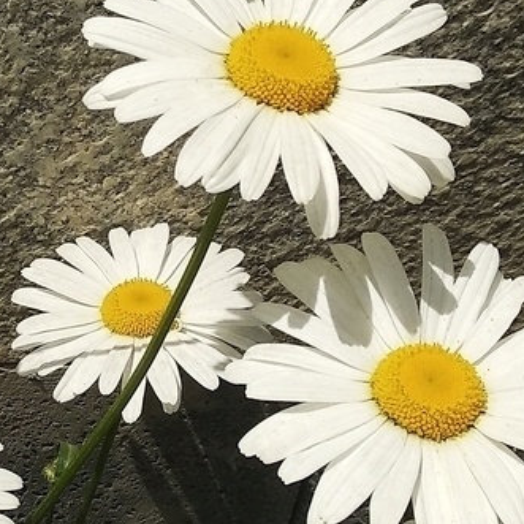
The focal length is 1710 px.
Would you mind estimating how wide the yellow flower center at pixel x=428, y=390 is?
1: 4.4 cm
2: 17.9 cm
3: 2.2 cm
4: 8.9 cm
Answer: 3: 2.2 cm
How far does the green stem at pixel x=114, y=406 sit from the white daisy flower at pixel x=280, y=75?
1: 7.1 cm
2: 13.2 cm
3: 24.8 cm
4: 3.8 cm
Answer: 1: 7.1 cm
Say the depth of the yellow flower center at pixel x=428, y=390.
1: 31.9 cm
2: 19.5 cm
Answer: 1: 31.9 cm
